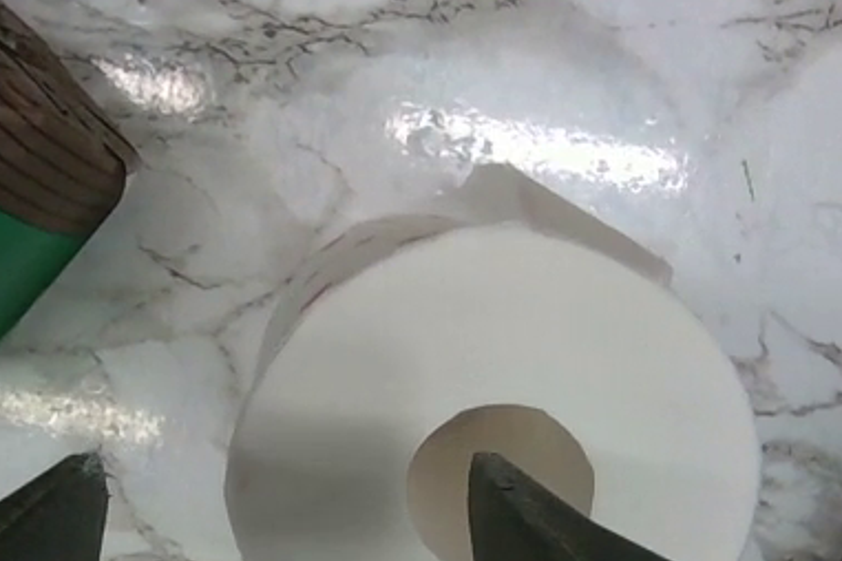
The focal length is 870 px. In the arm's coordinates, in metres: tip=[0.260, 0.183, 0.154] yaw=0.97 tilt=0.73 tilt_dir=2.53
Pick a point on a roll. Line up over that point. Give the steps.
Roll: at (491, 321)
Where the gripper would land: (286, 440)
Offset right in the picture ≈ 0.040 m
Offset up in the picture ≈ 0.024 m
Picture right, in the arm's axes = (cos(yaw), sin(yaw)) = (cos(0.97), sin(0.97)) = (0.565, 0.825)
Picture up, in the arm's axes = (-sin(yaw), cos(yaw)) = (-0.825, 0.565)
Move = offset right * picture right + offset up * picture up = 0.040 * (0.565, 0.825) + 0.024 * (-0.825, 0.565) = (0.003, 0.047) m
Goal = tip + move = (0.260, 0.183) + (0.003, 0.047) = (0.263, 0.230) m
Distance to move = sqrt(0.003^2 + 0.047^2) = 0.047 m
Lined up already (within 0.02 m)? 0.047 >= 0.02, so no
